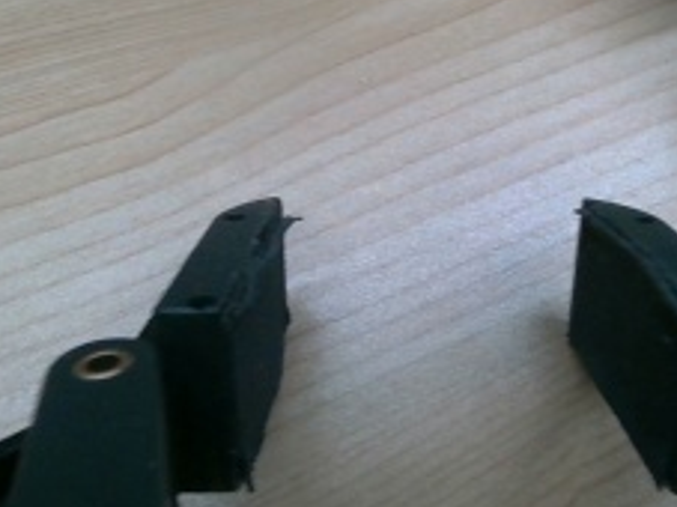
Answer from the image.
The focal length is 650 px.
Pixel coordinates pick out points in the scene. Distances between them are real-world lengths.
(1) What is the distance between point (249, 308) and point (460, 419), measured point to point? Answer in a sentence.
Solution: I get 4.7 centimetres.
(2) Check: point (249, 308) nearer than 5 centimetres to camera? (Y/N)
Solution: N
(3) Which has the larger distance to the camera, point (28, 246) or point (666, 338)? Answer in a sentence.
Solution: My answer is point (28, 246).
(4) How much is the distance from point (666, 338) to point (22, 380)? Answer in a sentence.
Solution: My estimate is 9.7 centimetres.
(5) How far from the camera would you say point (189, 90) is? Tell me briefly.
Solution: Around 13.6 centimetres.
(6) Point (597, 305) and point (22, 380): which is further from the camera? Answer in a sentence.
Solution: The more distant is point (22, 380).
